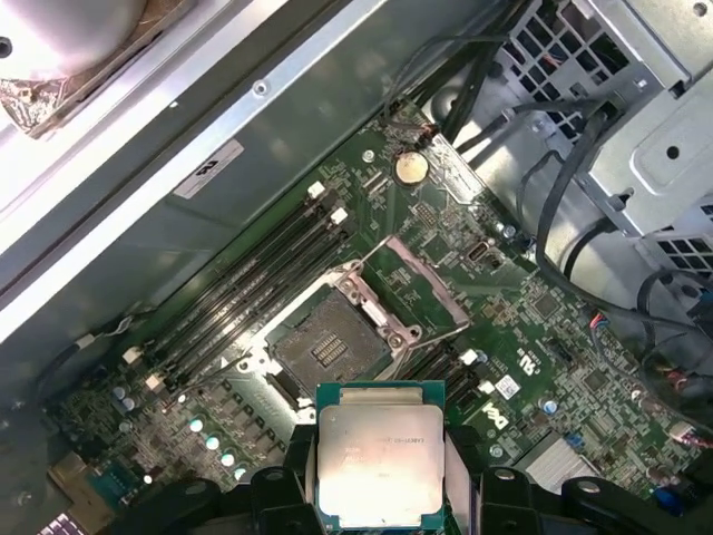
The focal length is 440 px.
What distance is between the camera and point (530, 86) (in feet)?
0.917

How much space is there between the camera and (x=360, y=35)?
14.1cm

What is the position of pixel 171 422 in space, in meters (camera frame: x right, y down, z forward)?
(-0.117, 0.095, 0.280)

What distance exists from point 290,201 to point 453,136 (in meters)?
0.116

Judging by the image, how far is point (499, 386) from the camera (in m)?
0.283

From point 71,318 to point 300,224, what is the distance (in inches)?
5.21

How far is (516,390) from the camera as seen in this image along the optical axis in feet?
0.931

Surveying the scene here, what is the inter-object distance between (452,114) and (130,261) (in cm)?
21.4

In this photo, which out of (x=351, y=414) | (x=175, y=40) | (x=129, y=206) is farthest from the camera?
(x=175, y=40)

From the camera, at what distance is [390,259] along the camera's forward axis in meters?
0.281

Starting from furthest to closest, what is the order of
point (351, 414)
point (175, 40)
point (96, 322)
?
point (175, 40) → point (96, 322) → point (351, 414)

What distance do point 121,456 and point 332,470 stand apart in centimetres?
19.7

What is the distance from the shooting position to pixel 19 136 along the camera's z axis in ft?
0.972

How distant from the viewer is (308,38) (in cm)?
12.9

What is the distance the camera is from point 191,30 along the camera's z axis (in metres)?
0.297

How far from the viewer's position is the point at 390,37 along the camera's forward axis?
0.178 m

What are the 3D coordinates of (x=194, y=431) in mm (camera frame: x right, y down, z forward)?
(-100, 98, 273)

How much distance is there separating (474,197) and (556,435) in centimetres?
16.0

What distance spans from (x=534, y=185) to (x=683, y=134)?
0.101 metres

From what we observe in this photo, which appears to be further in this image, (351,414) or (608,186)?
(608,186)

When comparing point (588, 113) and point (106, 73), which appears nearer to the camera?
point (588, 113)

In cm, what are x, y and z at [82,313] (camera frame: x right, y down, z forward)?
(-12.4, 1.8, 19.9)

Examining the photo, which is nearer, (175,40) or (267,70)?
(267,70)
